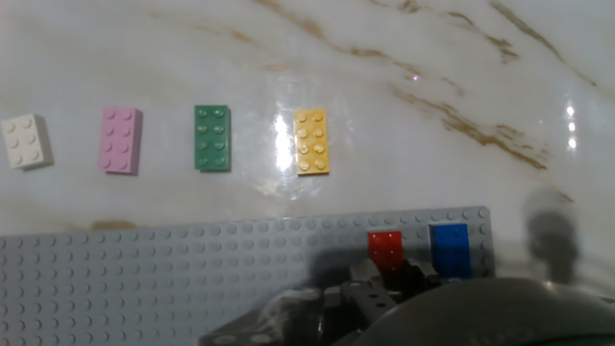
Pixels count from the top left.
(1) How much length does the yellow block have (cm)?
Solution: Approximately 3.2 centimeters.
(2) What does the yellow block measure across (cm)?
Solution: Approximately 1.6 centimeters.
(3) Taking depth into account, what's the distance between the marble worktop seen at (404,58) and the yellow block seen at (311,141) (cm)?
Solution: Approximately 6.7 centimeters.
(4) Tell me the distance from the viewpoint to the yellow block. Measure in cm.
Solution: Approximately 21.7 centimeters.
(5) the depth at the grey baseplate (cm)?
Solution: Approximately 21.3 centimeters.
